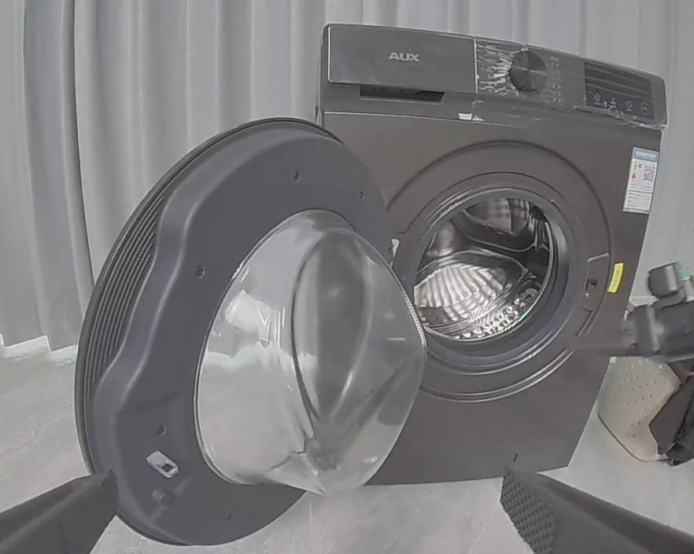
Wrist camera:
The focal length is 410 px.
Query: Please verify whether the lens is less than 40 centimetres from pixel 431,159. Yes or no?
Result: no
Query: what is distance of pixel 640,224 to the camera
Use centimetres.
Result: 66.3 centimetres from the camera.
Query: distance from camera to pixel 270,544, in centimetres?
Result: It's about 66.2 centimetres away.
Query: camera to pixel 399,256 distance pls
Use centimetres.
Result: I'd estimate 64.6 centimetres.
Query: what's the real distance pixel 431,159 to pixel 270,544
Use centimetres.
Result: That's roughly 71.8 centimetres.
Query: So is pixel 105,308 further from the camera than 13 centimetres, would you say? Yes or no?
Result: yes
